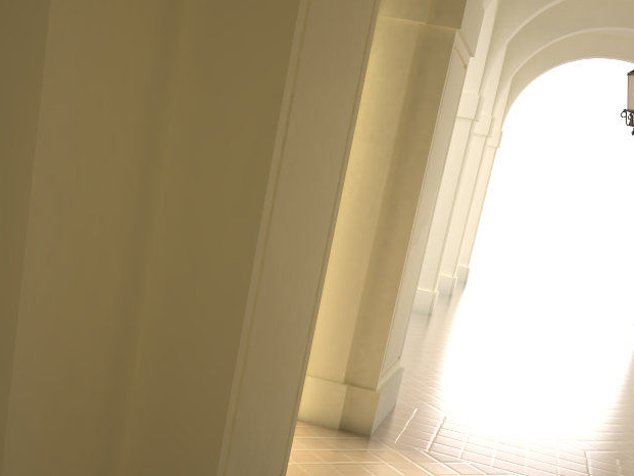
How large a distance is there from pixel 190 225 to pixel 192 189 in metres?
0.14

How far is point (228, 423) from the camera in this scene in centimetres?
382

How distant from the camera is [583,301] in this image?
84.8 ft

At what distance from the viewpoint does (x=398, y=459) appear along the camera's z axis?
7642 mm

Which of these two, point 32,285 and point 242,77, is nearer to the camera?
point 32,285

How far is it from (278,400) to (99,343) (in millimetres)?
1375

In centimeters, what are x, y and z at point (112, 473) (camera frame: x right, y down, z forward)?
(-91, 103, 383)

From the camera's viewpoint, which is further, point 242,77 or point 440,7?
point 440,7

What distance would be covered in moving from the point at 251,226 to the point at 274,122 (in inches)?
16.3

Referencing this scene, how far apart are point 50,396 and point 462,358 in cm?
1057

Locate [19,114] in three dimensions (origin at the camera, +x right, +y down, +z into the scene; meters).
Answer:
(-0.91, -0.37, 2.85)

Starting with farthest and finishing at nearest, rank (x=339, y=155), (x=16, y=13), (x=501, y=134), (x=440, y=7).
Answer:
1. (x=501, y=134)
2. (x=440, y=7)
3. (x=339, y=155)
4. (x=16, y=13)

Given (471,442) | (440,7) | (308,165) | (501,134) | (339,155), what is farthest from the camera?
(501,134)

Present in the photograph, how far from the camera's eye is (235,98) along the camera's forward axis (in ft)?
12.2

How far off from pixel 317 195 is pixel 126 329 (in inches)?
50.3

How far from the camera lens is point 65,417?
3317 millimetres

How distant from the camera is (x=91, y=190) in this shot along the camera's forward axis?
10.6ft

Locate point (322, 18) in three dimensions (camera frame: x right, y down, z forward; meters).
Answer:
(0.02, -0.89, 4.00)

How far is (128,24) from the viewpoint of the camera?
3.31 meters

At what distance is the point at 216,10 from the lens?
3738 millimetres

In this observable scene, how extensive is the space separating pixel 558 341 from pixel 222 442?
14025mm

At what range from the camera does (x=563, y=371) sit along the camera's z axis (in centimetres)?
1374

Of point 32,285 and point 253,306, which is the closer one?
point 32,285
